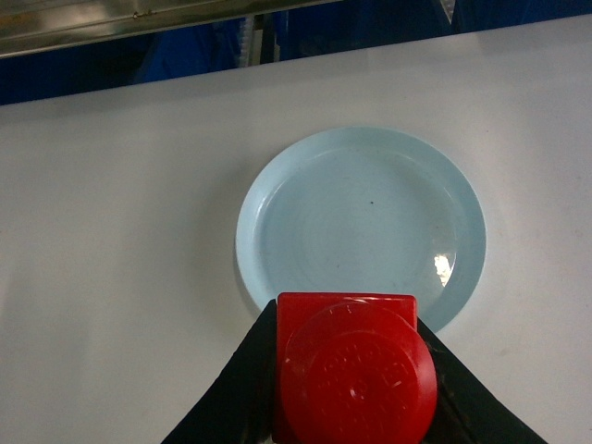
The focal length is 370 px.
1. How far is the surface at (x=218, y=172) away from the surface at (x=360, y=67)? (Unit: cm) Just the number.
17.6
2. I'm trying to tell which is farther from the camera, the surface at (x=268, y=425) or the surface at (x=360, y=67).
surface at (x=360, y=67)
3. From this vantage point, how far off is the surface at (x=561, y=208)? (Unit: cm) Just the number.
28.1
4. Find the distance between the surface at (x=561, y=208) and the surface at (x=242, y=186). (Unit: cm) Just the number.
25.5
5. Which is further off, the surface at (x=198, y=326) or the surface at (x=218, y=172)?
surface at (x=218, y=172)
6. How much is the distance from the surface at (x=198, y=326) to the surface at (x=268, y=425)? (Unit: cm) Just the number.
21.8
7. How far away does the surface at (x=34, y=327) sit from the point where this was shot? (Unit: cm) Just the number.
29.9
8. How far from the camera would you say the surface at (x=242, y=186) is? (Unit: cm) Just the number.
32.7
